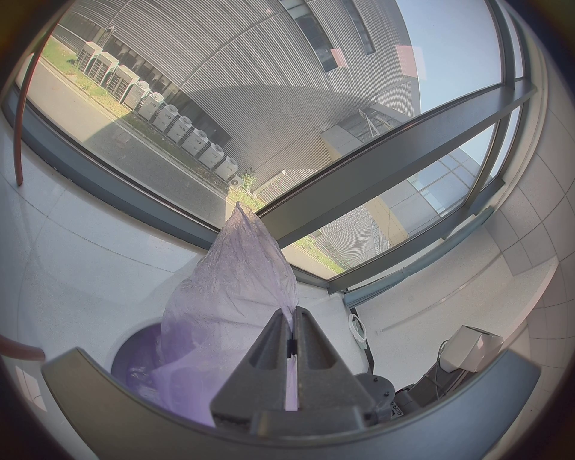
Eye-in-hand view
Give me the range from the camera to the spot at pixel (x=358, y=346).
Estimated at 1.696 meters.
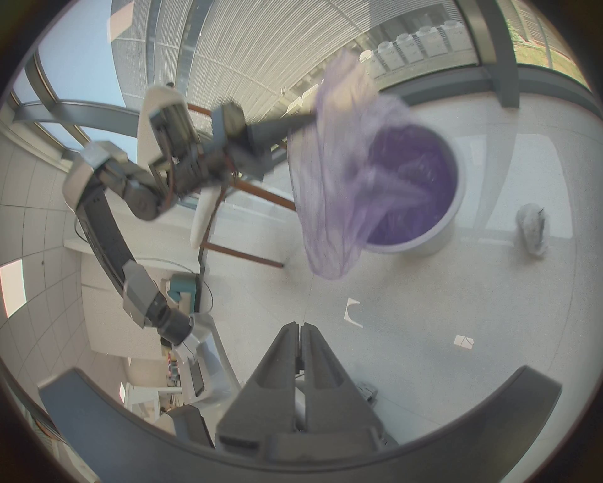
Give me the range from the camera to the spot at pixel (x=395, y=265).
Estimated at 0.398 meters.
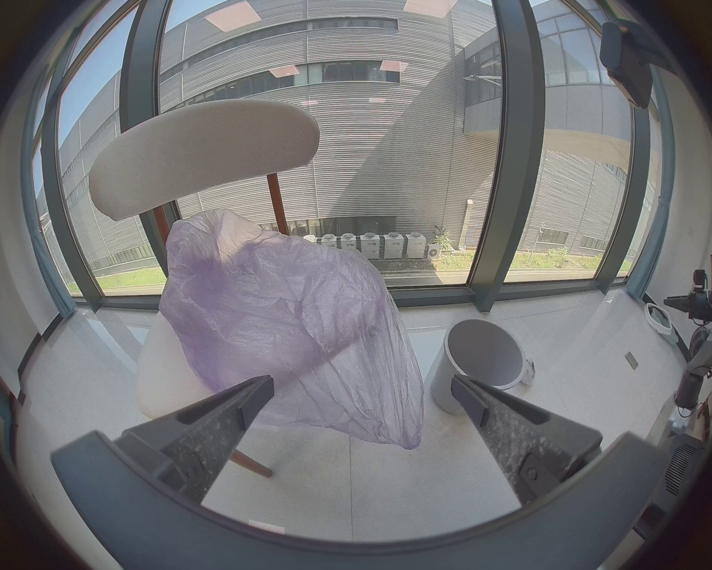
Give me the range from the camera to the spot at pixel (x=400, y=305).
Estimated at 0.878 meters.
